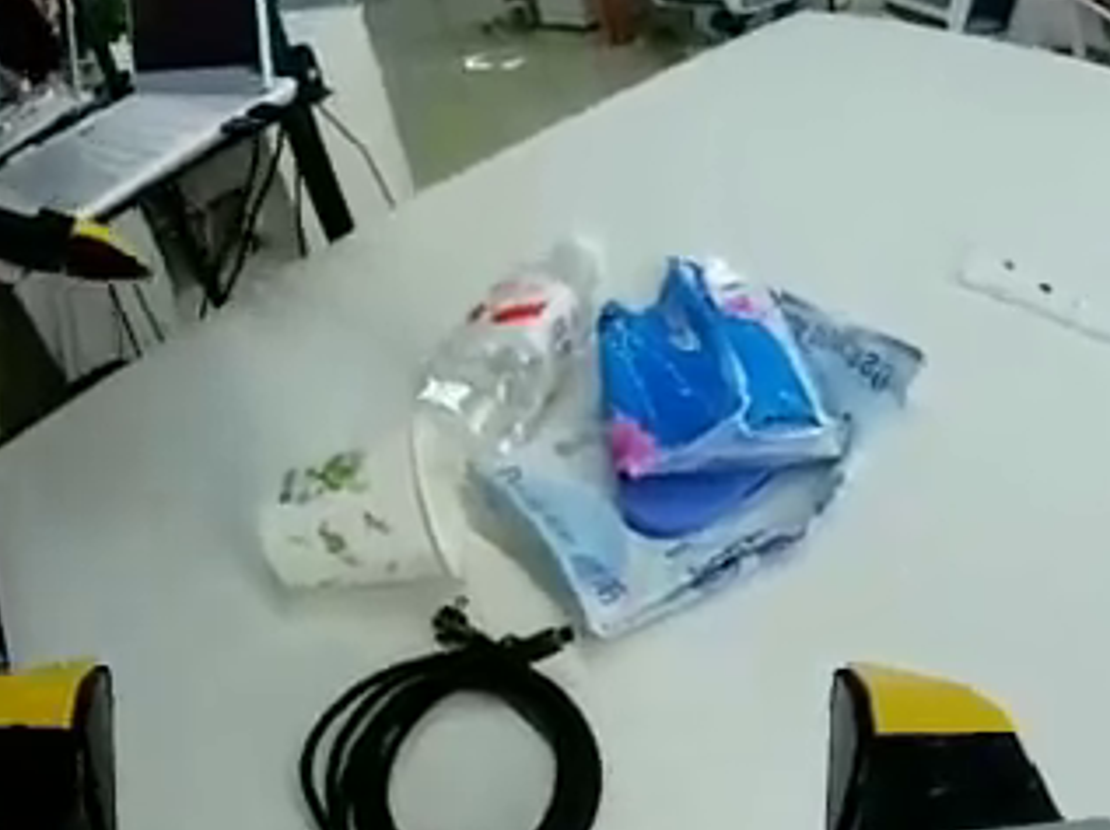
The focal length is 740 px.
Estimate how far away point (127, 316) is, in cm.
170.8
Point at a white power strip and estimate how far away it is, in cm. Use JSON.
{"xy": [1003, 278], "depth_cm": 37.4}
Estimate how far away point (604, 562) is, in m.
0.296
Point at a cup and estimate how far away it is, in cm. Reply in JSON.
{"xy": [358, 516], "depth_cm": 29.6}
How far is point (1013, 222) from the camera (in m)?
0.414
